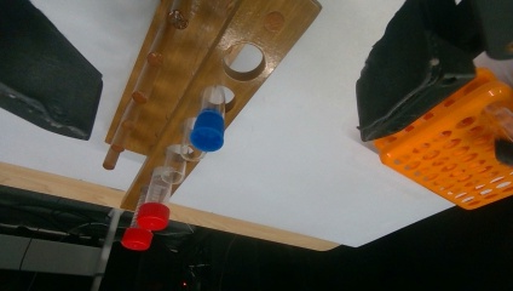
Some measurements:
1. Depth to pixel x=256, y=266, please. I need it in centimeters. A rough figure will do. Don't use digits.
one hundred fifty-five centimetres
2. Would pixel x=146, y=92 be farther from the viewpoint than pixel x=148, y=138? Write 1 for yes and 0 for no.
0
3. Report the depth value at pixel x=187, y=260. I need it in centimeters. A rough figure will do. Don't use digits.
one hundred ninety-one centimetres
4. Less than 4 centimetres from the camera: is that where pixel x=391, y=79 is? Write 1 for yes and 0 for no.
0
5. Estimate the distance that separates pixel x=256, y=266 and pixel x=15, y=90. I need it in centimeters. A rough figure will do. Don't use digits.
one hundred sixty-six centimetres
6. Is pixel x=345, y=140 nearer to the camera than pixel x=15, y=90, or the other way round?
pixel x=15, y=90
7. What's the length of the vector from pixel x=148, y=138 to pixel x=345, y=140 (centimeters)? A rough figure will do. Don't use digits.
twenty-three centimetres
